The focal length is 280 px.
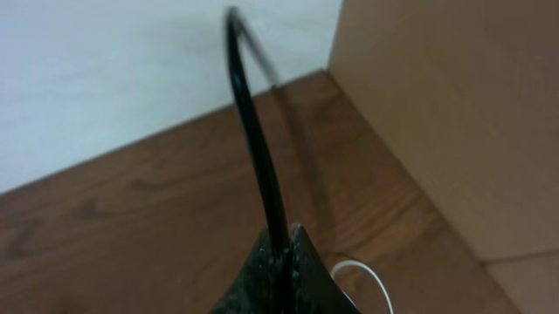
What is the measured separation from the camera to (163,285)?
14.48 inches

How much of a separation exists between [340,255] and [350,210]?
6.9 cm

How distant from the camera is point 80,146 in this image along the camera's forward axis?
0.404 meters

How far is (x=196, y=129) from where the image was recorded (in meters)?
0.480

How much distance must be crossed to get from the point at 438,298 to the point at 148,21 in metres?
0.494

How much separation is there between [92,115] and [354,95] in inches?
15.93

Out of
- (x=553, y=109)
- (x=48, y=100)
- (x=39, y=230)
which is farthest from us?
(x=39, y=230)

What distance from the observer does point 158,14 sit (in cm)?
30.6

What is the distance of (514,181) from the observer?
310 mm

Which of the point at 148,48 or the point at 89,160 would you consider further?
the point at 89,160

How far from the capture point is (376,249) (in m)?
0.402

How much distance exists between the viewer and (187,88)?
16.30 inches

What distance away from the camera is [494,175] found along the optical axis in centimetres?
32.7

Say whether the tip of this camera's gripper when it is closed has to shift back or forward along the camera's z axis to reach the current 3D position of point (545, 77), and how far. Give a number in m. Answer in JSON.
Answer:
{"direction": "forward", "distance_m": 0.151}

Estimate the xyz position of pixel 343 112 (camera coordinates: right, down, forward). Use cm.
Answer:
(12.0, -7.9, 51.1)

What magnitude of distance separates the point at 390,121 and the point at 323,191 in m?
0.153

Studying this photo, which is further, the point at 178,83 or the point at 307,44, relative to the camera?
the point at 307,44

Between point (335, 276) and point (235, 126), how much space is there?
28.4cm

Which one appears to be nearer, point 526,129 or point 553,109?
point 553,109

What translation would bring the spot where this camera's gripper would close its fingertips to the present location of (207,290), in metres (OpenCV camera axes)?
(-0.090, 0.141, 0.273)

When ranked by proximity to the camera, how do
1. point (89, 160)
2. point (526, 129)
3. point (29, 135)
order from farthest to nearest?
point (89, 160), point (29, 135), point (526, 129)

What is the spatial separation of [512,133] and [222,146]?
378mm

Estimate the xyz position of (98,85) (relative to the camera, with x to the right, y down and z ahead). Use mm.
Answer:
(-214, -85, 336)

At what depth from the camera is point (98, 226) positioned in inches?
15.67

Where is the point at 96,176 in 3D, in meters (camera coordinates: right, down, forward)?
(-0.275, 0.032, 0.429)

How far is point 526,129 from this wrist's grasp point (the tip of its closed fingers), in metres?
0.312

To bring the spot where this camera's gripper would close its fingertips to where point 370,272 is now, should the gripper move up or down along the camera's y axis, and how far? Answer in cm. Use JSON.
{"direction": "down", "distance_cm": 12.5}
